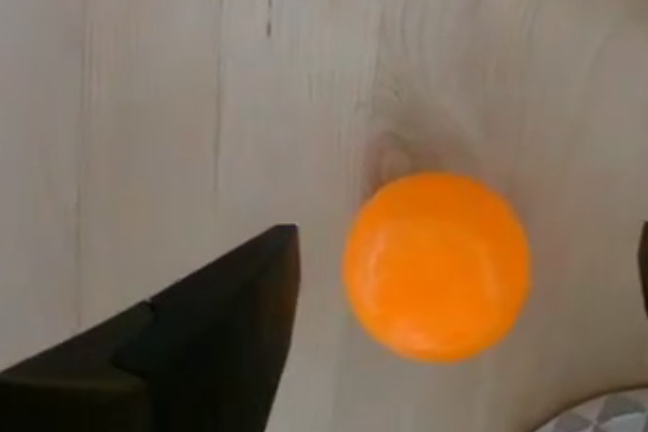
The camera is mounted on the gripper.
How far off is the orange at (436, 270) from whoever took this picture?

The orange at (436, 270) sits about 15.3 cm away.

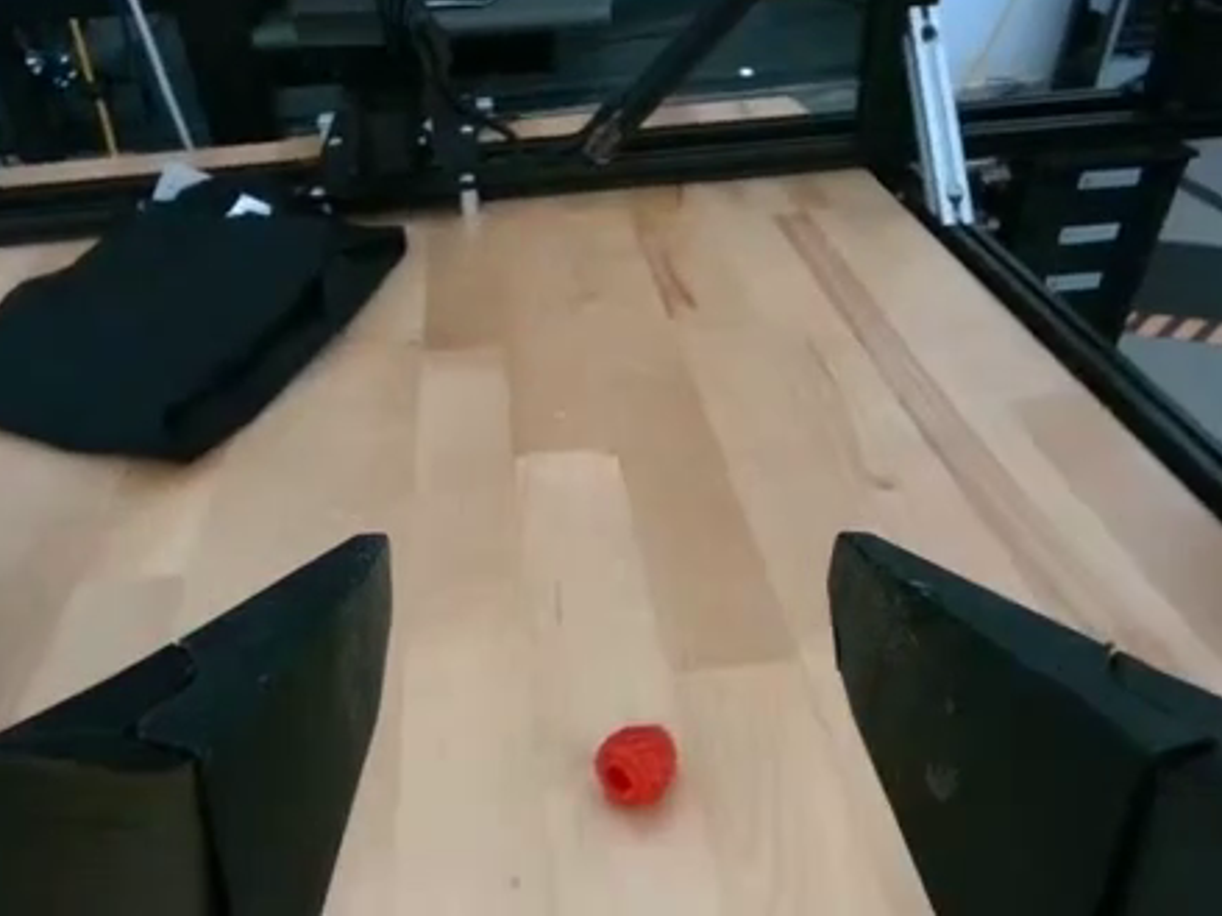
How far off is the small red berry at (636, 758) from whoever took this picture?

The small red berry at (636, 758) sits about 27.1 cm away.

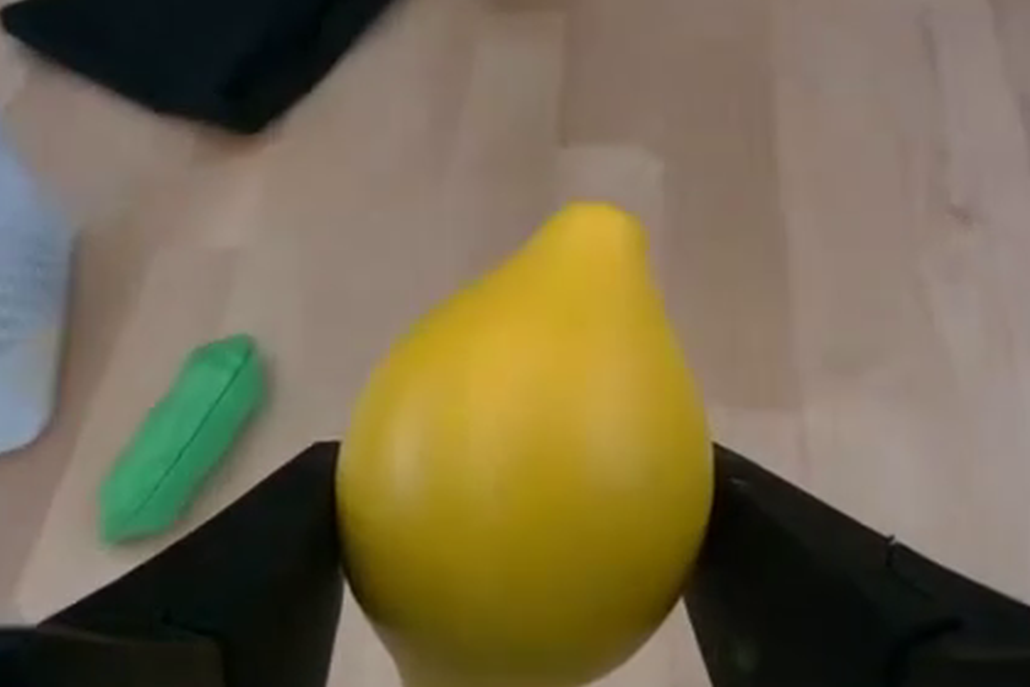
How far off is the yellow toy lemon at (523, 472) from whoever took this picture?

The yellow toy lemon at (523, 472) sits about 7.6 cm away.

